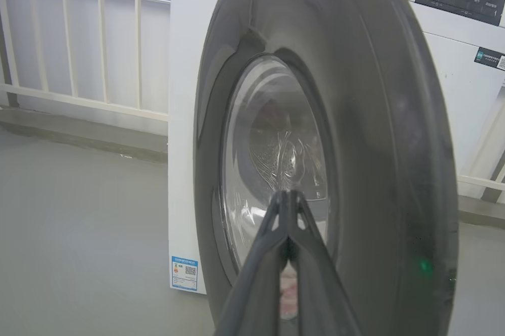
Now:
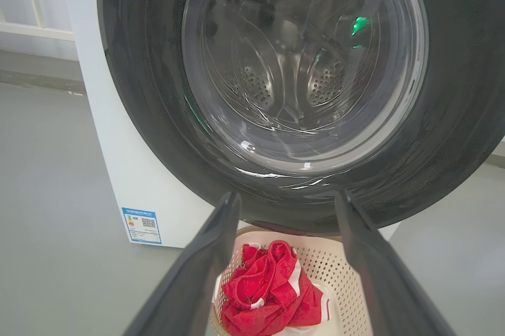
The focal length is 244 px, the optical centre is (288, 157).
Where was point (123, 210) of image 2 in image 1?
[172, 258]
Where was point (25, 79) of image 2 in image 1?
[86, 141]
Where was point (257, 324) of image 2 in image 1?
out of view
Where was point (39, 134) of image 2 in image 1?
[93, 189]
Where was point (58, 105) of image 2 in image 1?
[110, 165]
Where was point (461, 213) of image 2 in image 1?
[473, 277]
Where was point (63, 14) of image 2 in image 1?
[128, 94]
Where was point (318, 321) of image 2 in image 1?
out of view
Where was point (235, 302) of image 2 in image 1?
out of view
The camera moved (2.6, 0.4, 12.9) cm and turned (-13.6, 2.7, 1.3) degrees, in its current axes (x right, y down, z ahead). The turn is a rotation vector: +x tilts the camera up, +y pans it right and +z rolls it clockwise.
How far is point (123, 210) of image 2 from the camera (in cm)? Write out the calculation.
Same point in image 1: (172, 258)
Lens distortion: small
With the camera's turn undone = (172, 258) rotated by (13.6, -2.7, -1.3) degrees = (168, 199)
Parallax in x = 168 - 123 = 45 px
Pixels from centre = 168 - 288 = -120 px
Depth = (focal length * move right - pixels from centre * move ahead) / parallax = (244 * 2.6 - (-120) * 12.9) / 45 = (634.4 - (-1548)) / 45 = 2182.4 / 45 = 48.5 cm
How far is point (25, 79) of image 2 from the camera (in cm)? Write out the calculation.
Same point in image 1: (86, 141)
Lens distortion: too large to triangulate
Estimated depth: about 92.3 cm
